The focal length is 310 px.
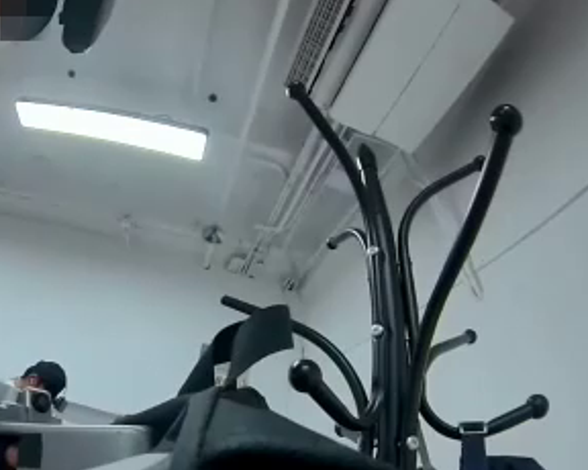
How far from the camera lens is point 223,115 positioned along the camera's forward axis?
2226 millimetres

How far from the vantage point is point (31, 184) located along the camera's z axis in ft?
7.60

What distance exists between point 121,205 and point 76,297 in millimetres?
955

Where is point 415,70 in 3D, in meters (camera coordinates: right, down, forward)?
(0.594, -0.782, 1.464)

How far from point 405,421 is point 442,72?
5.450ft

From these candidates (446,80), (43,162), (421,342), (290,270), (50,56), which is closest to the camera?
(421,342)

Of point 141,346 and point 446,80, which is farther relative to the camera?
point 141,346

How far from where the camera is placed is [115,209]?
8.517 ft

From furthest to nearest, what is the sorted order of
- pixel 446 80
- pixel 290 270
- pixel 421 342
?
1. pixel 290 270
2. pixel 446 80
3. pixel 421 342

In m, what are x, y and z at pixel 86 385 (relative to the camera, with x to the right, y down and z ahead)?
(-1.615, 1.162, 1.870)

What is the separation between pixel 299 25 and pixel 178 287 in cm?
227.1

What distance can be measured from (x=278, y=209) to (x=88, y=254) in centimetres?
183.1

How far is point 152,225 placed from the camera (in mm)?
2665

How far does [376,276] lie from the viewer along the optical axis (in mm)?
335

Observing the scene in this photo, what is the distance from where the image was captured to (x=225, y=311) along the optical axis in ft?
9.17

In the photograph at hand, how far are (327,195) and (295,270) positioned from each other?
95.3 cm

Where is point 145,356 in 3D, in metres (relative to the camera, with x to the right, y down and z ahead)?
(-1.214, 1.000, 2.223)

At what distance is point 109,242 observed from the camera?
8.764ft

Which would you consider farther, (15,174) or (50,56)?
(15,174)

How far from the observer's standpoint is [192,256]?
2984 mm

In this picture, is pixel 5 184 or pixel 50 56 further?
pixel 5 184

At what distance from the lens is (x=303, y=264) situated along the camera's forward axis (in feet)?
10.16

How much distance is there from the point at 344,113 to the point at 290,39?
60.7 centimetres
